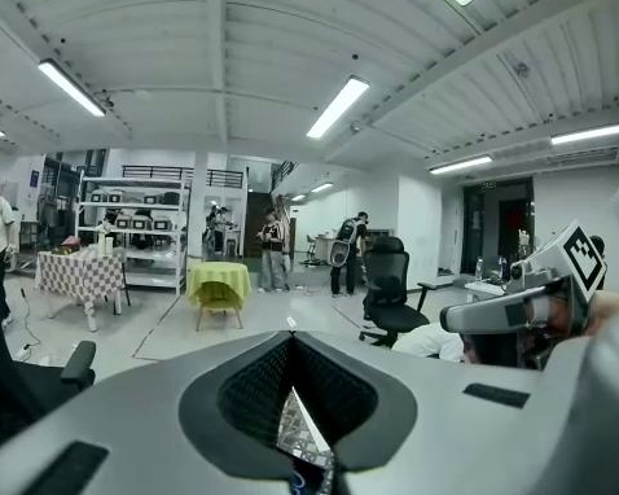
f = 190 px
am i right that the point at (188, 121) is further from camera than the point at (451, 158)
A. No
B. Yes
A

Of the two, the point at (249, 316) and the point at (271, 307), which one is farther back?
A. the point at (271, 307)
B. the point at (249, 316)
A

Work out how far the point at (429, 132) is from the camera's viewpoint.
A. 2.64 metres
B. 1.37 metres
A

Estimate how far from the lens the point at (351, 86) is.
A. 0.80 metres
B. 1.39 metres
B

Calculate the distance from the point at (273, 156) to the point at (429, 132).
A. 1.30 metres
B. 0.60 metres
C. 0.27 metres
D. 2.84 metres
D

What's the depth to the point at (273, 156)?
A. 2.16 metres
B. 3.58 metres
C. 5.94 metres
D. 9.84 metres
B

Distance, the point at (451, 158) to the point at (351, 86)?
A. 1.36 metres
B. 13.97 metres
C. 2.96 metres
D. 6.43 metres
C

